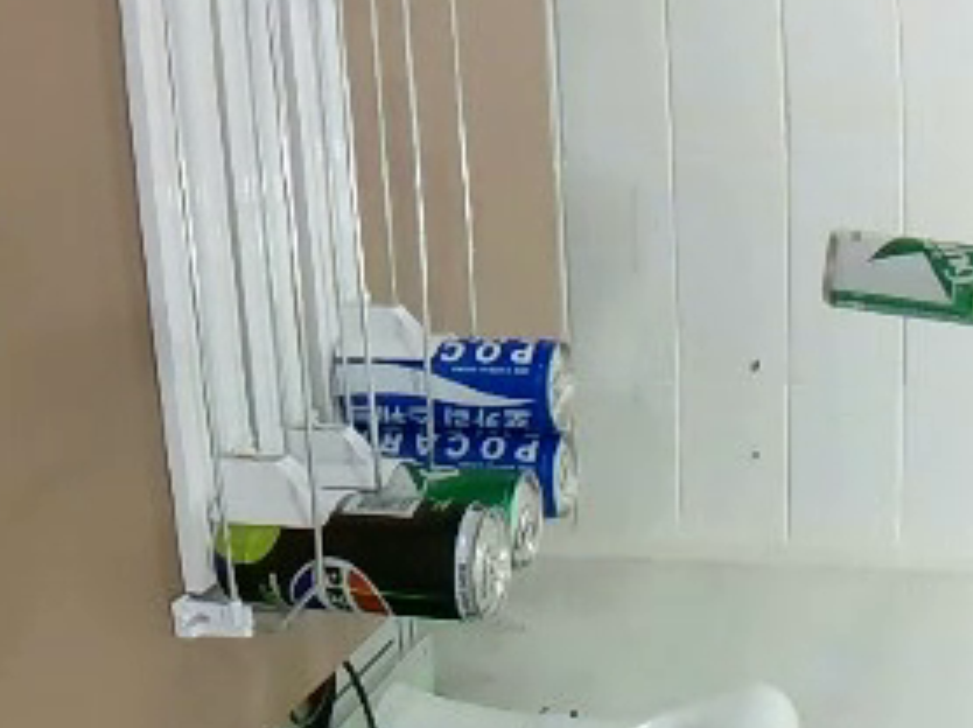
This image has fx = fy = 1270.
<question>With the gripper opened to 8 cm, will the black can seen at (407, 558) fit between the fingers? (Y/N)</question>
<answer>Y.</answer>
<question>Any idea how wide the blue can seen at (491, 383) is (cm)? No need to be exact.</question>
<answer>Around 5 cm.</answer>
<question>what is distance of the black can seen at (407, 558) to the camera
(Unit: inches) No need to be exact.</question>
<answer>Around 22 in.</answer>
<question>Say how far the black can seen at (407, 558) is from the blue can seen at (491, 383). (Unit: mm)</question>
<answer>Around 173 mm.</answer>
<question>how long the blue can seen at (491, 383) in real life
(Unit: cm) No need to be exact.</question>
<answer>Around 14 cm.</answer>
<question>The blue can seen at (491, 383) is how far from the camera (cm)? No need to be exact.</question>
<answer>Around 70 cm.</answer>
